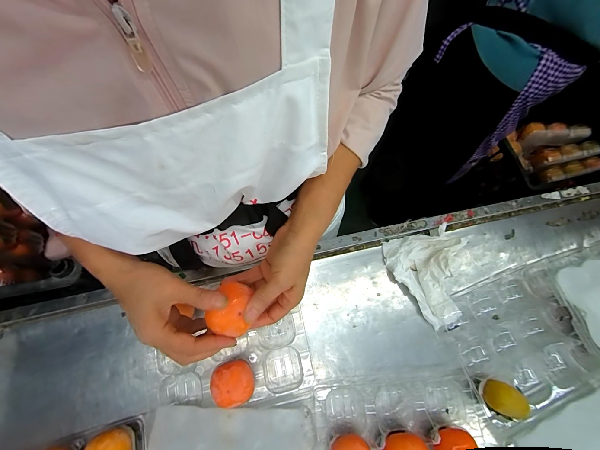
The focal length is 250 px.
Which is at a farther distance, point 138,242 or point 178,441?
point 178,441

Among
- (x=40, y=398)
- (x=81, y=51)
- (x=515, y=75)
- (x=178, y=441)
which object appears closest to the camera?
(x=81, y=51)

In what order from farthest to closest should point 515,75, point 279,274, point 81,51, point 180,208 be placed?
1. point 515,75
2. point 279,274
3. point 180,208
4. point 81,51

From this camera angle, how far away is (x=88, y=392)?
35.4 centimetres

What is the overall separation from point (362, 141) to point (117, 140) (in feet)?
0.76

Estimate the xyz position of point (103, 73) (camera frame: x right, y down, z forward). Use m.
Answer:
(-0.100, -0.077, 0.129)

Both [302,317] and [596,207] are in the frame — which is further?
[596,207]

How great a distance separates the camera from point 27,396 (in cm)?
35.3

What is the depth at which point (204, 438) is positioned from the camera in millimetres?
313

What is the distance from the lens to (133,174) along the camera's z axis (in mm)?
176

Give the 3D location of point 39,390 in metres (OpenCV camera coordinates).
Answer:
(-0.362, 0.230, 0.352)

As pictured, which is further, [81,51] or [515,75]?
[515,75]

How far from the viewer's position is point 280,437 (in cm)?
32.0

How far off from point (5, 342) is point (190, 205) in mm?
418

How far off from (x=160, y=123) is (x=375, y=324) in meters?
0.39

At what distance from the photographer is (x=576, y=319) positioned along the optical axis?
1.196 feet

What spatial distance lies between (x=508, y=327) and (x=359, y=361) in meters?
0.24

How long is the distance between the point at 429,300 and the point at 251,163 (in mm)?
364

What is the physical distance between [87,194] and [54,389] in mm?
356

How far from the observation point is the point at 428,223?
16.94 inches

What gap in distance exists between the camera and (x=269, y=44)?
13.7 centimetres

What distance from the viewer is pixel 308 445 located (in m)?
0.32

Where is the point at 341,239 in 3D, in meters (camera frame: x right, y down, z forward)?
(0.067, 0.024, 0.414)
